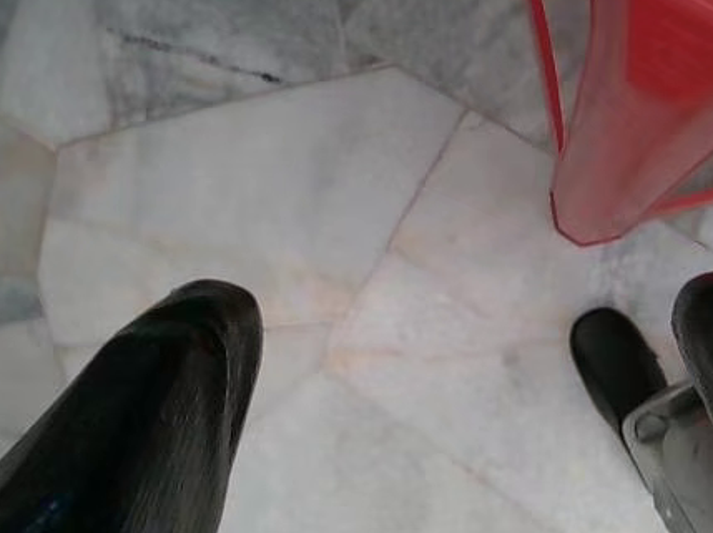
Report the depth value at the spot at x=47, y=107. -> 82.2 centimeters
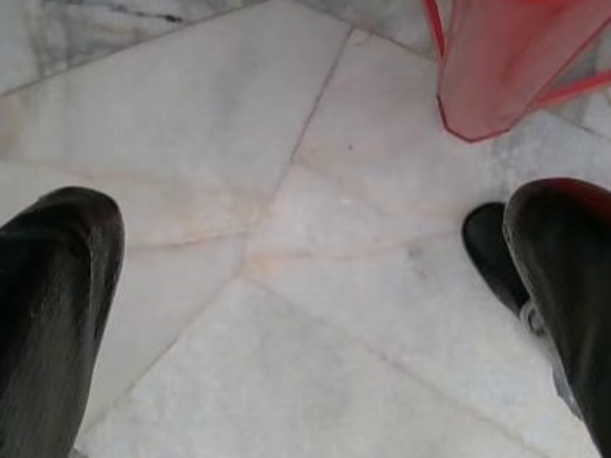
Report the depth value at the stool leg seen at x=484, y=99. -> 46.6 centimeters
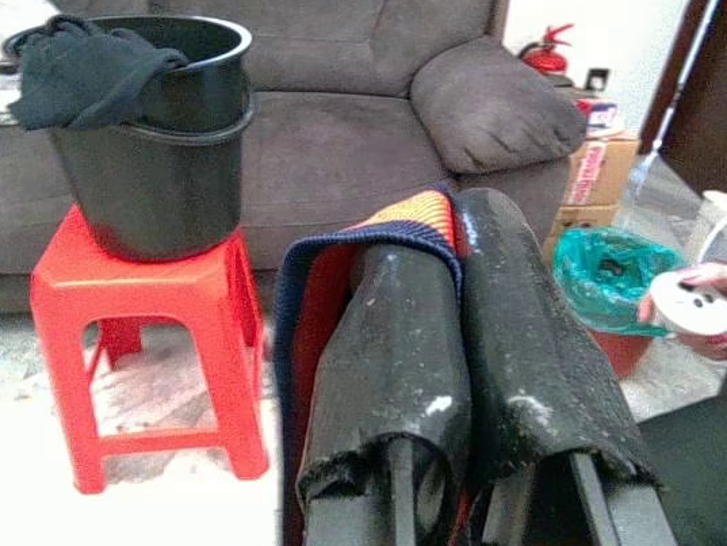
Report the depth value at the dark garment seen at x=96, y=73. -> 58.2 centimeters
